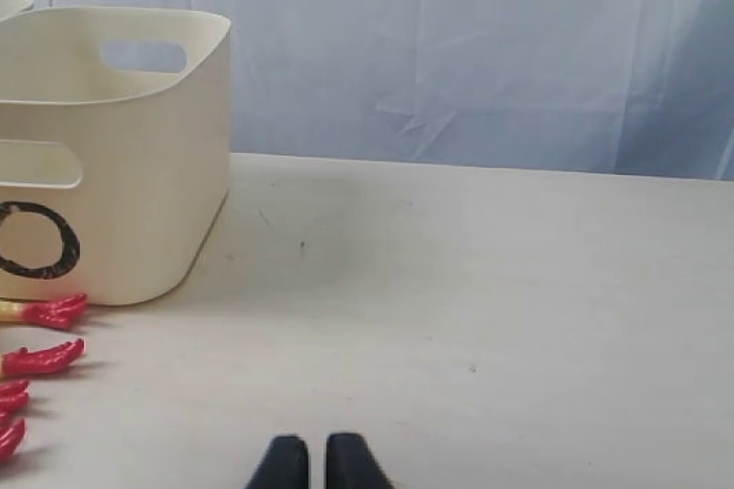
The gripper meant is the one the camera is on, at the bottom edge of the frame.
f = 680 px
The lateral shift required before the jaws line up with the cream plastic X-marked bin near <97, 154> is 11.8 centimetres to the left.
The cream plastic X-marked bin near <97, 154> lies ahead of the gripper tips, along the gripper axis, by 27.9 centimetres.
